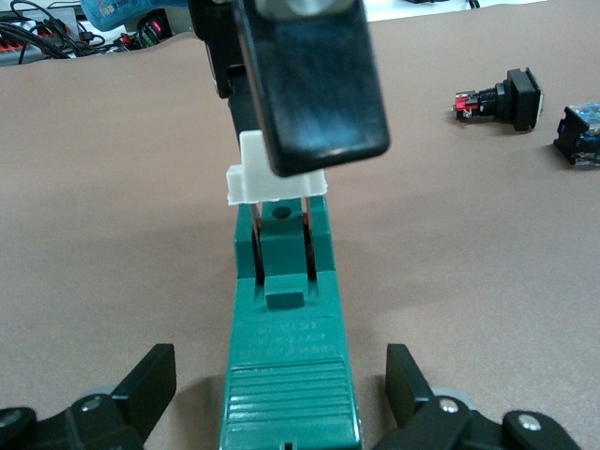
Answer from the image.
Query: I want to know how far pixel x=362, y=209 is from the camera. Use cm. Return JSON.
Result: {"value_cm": 23.5}
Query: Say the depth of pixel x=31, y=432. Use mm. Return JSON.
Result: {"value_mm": 99}
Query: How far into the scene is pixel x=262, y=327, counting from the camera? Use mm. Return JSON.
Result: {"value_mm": 135}
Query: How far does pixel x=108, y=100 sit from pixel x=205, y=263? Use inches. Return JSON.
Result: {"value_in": 13.0}
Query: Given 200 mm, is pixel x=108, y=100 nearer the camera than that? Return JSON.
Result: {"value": false}
